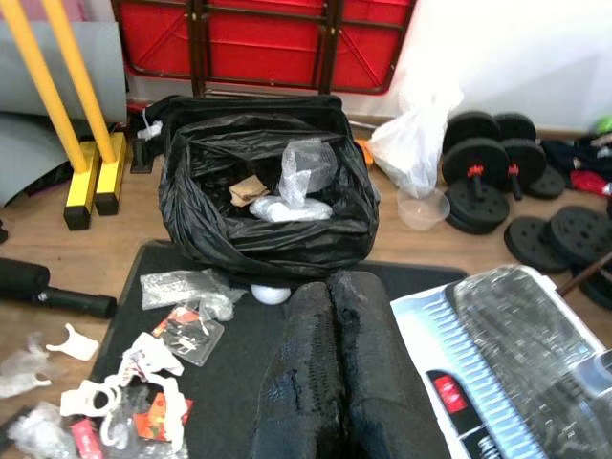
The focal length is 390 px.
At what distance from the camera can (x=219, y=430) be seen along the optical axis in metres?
0.78

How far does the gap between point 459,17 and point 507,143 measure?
0.42 m

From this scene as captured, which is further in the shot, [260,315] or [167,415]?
[260,315]

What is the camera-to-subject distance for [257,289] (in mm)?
957

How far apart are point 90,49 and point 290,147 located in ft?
1.92

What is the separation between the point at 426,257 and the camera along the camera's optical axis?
1.14m

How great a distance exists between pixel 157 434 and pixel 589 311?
1.16 metres

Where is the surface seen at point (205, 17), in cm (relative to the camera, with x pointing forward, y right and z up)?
(106.4, -28.8, 58.4)

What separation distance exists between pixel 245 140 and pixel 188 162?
0.15 meters

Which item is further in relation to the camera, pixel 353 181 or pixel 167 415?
pixel 353 181

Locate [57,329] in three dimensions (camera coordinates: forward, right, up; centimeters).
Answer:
(88.0, -57.4, -22.8)

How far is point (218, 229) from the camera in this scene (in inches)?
33.25

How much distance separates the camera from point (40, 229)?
3.439 ft

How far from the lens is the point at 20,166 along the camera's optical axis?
3.310ft

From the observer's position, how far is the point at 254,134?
37.79 inches

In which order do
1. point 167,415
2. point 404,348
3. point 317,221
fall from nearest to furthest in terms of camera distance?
point 404,348
point 167,415
point 317,221

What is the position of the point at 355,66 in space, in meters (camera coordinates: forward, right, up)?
(1.231, 0.145, 0.518)

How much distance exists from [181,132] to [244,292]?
1.371 feet

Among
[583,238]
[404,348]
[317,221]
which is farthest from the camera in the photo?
[583,238]

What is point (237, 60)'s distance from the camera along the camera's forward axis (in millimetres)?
1186

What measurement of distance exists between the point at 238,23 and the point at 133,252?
0.71 metres

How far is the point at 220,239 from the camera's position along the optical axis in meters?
0.82
